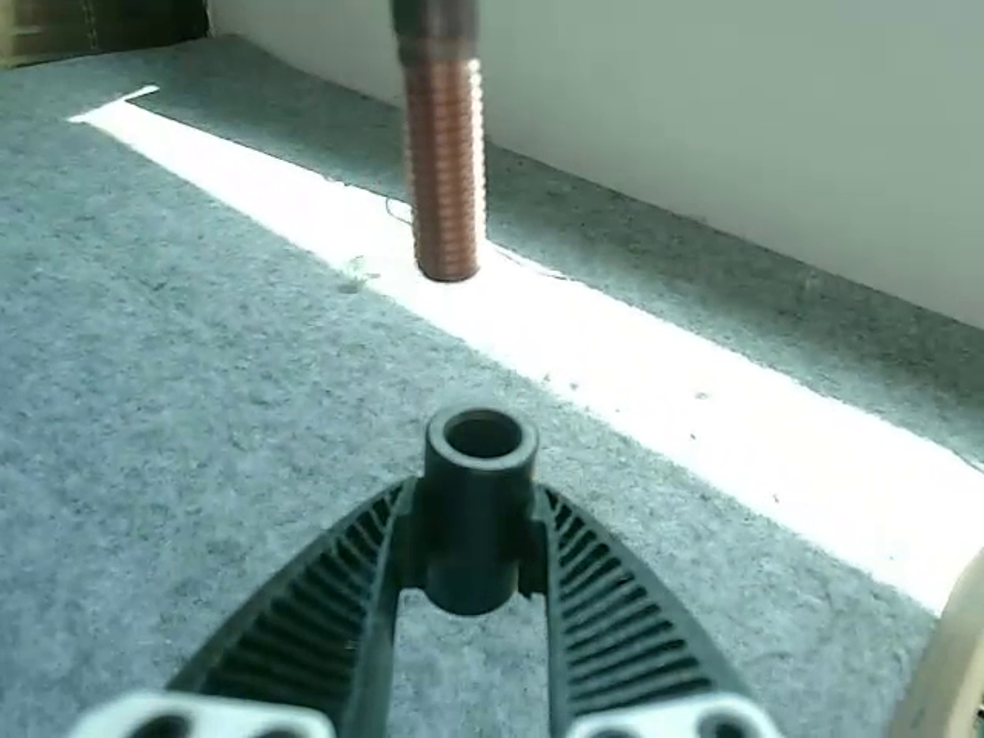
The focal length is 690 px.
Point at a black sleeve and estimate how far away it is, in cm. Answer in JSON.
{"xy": [482, 489], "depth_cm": 10.5}
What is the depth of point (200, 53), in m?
0.63
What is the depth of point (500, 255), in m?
0.41
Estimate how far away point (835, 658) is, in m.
0.23
